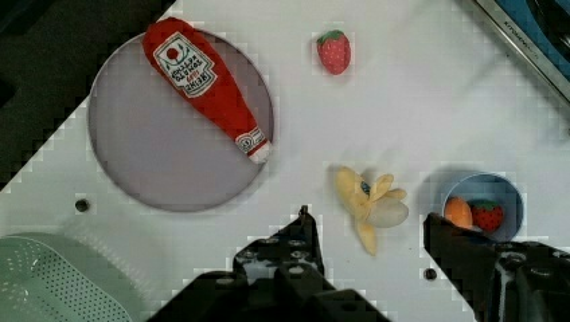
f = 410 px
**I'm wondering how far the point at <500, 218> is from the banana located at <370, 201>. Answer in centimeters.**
It comes to 18.0 centimeters.

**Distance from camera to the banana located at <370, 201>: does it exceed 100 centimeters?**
no

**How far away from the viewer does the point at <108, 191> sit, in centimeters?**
The depth is 59.1 centimeters.

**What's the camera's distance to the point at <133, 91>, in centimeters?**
It's about 58.3 centimeters away.

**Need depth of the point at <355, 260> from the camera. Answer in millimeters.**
Its depth is about 591 millimeters.

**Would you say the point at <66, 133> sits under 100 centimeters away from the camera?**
yes

